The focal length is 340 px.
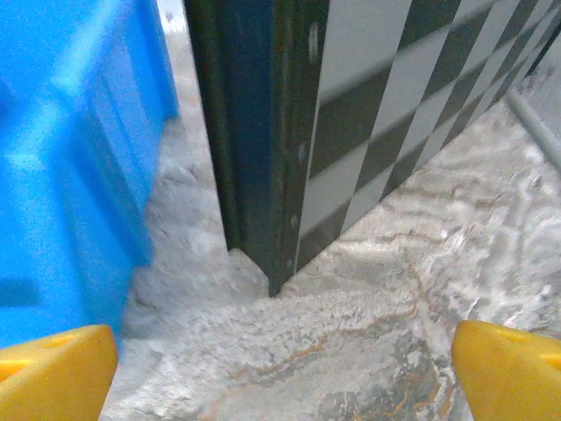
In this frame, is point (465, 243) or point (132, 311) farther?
point (465, 243)

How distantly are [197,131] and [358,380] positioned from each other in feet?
0.697

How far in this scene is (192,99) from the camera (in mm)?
303

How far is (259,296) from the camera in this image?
19.3 cm

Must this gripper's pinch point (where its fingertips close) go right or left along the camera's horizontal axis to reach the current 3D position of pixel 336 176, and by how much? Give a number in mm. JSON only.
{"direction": "right", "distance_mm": 23}

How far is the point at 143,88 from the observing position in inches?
8.81

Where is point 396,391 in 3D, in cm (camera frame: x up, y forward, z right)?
(-8.8, 16.5, 5.6)

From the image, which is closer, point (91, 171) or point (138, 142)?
point (91, 171)

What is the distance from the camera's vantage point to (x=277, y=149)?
0.366ft

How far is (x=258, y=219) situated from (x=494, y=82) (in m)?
0.221

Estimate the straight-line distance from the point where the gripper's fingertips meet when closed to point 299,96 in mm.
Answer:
69

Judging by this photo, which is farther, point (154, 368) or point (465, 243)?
point (465, 243)

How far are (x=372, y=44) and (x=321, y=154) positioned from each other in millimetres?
41

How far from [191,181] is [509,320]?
0.215 m

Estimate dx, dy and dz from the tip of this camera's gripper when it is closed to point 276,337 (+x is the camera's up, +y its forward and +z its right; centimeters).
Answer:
(-3.1, 8.6, -0.4)

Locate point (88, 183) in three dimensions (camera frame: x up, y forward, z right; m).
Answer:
(0.011, 0.135, -0.077)

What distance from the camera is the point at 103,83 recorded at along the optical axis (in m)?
0.151

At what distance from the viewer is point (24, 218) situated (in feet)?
0.344

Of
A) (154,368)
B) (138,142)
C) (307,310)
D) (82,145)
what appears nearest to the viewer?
(82,145)

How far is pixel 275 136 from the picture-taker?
0.107 m

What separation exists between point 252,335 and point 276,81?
0.134m

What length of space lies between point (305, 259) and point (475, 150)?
7.06 inches

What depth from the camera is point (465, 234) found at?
22.3cm

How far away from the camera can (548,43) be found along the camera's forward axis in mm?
310

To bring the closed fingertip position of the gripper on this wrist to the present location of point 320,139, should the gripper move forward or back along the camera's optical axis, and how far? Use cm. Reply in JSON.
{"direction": "forward", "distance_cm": 2.9}

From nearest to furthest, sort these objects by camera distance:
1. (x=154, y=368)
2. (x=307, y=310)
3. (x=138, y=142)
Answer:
1. (x=154, y=368)
2. (x=307, y=310)
3. (x=138, y=142)

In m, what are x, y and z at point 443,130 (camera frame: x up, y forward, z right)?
(0.056, 0.234, 0.111)
